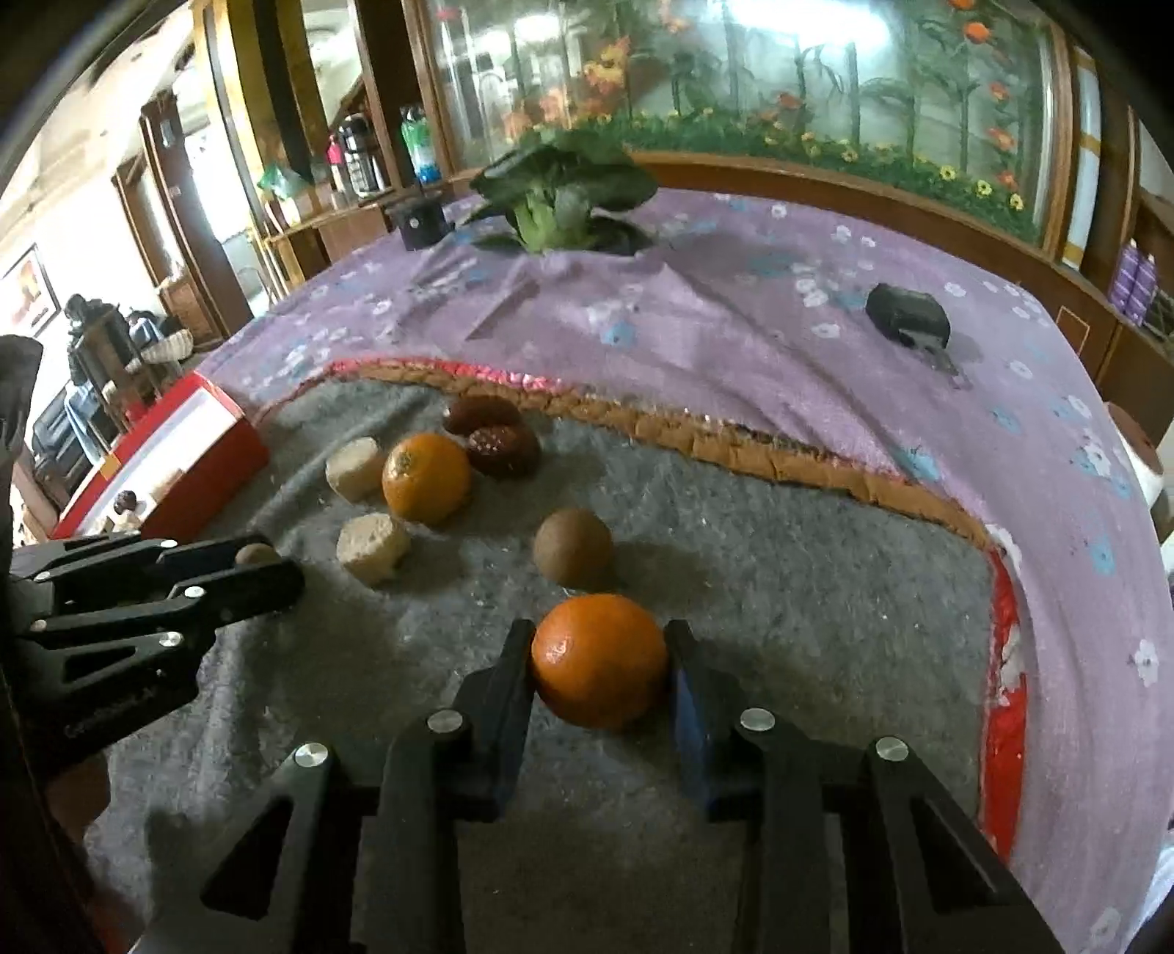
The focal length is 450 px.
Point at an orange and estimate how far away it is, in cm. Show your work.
Pixel: (596, 654)
Edge pixels: (532, 661), (668, 661)
Apparent span = 668 - 532 = 136 px
Real span ≈ 3.2 cm
Distance from the camera = focal length * real span / apparent span = 450 * 3.2 / 136 = 10.6 cm
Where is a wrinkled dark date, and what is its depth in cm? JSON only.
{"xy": [467, 415], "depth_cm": 17.9}
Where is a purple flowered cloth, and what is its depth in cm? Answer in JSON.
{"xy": [617, 319], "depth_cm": 23.3}
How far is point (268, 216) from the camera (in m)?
1.266
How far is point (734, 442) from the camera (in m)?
0.164
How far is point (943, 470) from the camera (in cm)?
15.5
